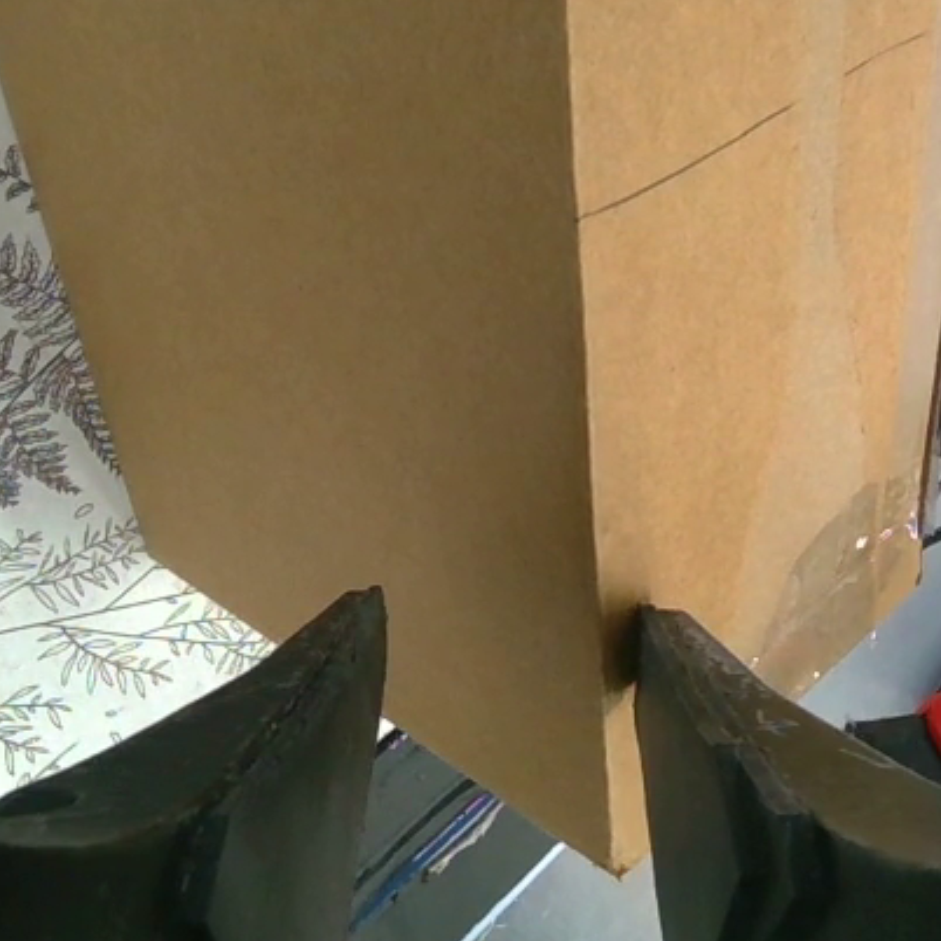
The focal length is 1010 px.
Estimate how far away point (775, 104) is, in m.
0.13
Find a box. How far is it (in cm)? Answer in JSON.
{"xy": [471, 282], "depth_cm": 12.7}
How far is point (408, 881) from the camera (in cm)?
38.3
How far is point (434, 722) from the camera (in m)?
0.18
